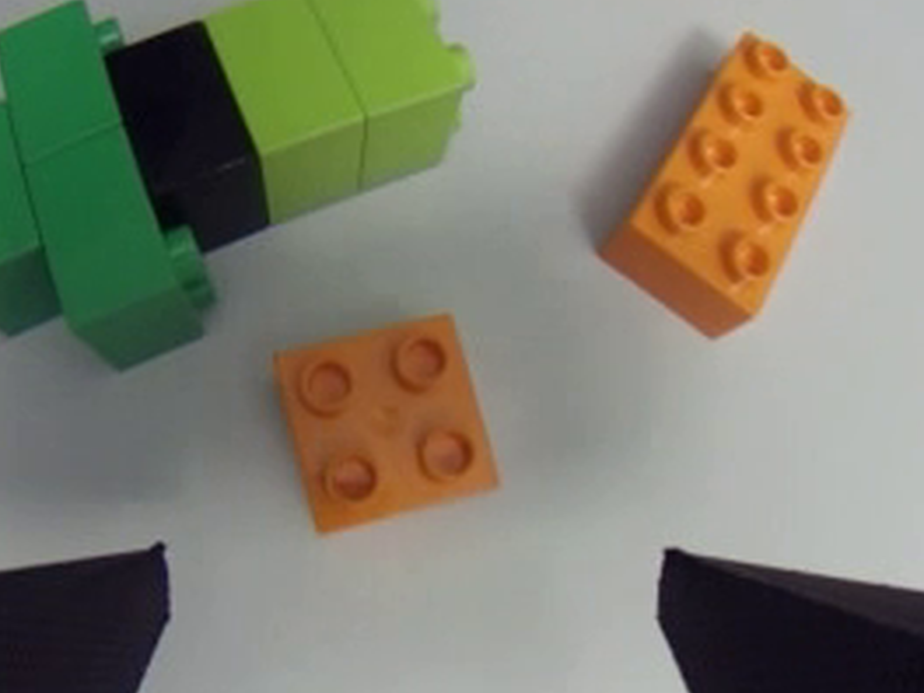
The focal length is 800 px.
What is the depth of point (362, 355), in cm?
13.1
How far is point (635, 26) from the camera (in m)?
0.176
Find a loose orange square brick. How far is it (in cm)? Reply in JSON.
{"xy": [390, 425], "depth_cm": 13.0}
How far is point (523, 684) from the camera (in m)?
0.143
